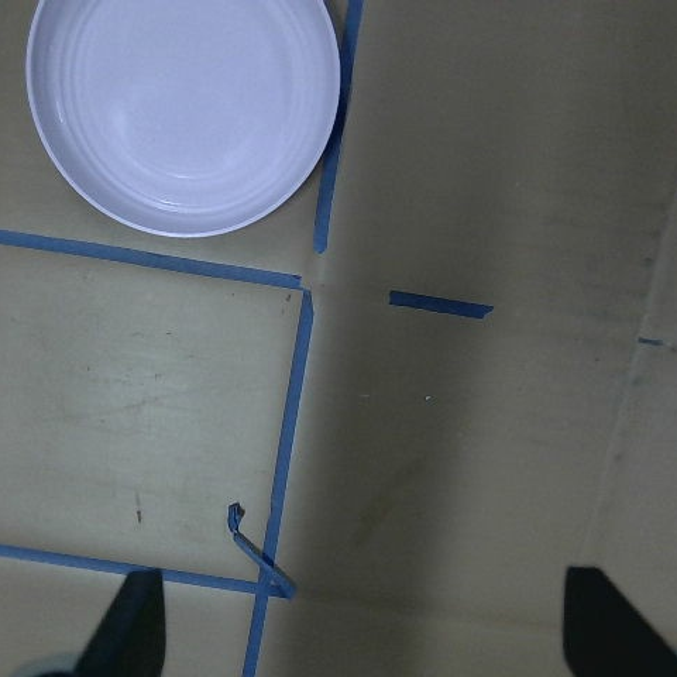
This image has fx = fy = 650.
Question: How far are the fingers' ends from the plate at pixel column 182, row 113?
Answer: I'd put it at 0.360 m.

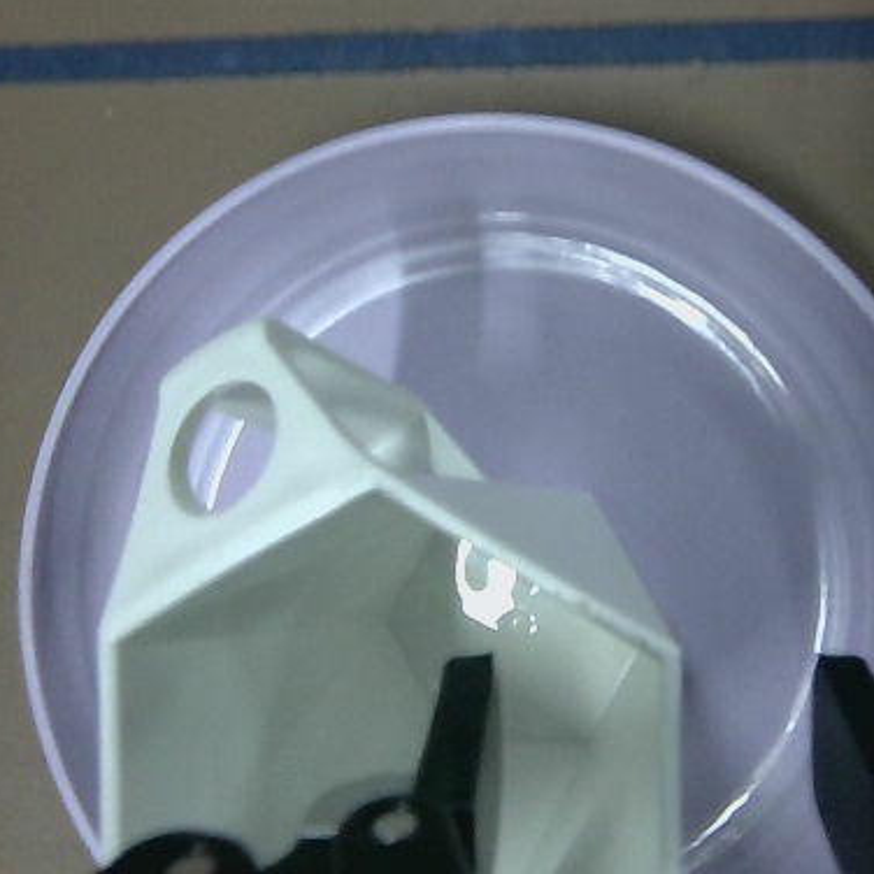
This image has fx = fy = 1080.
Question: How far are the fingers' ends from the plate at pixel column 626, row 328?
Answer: I'd put it at 0.093 m.

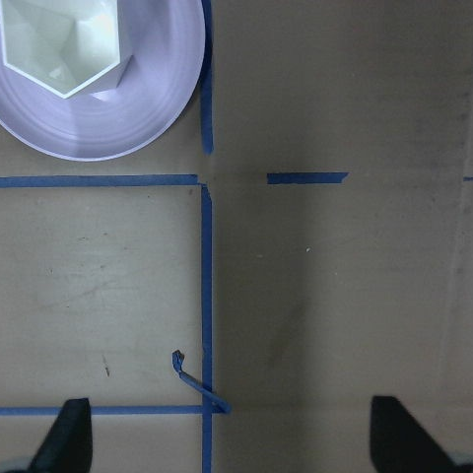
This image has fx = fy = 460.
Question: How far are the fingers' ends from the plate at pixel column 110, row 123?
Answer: I'd put it at 0.303 m.

